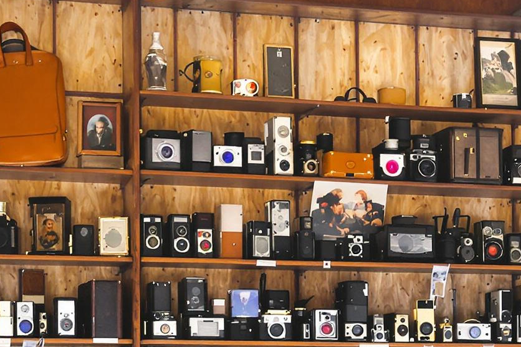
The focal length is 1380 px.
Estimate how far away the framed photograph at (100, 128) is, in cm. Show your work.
Edge pixels: (100, 101), (100, 156)
Real span ~ 25.1 cm
Apparent span = 156 - 101 = 55 px
Depth = focal length * real span / apparent span = 1380 * 25.1 / 55 = 629.8 cm
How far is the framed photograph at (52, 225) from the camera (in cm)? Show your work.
Edge pixels: (49, 196), (49, 254)
Real span ~ 26.9 cm
Apparent span = 254 - 196 = 58 px
Depth = focal length * real span / apparent span = 1380 * 26.9 / 58 = 640.0 cm
